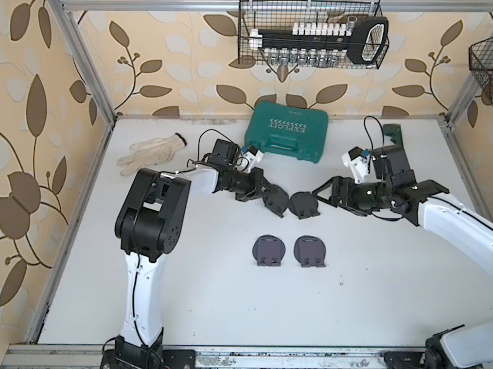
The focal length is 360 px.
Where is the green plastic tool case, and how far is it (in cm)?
(284, 129), 113.2 cm
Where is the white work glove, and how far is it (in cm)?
(151, 151), 112.9 cm
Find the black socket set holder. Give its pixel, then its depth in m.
(366, 39), 0.850 m
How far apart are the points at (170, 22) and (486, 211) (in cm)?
105.7
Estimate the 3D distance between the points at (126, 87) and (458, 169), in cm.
108.4
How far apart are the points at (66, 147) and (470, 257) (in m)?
0.994
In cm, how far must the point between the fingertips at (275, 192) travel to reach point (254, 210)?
7.9
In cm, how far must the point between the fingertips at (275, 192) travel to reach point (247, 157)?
12.6
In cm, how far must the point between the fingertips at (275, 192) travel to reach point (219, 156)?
21.4
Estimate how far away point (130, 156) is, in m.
1.120
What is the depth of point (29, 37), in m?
0.842
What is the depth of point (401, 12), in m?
0.965
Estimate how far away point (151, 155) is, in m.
1.118
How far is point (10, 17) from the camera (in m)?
0.787
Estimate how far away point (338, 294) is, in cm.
87.1
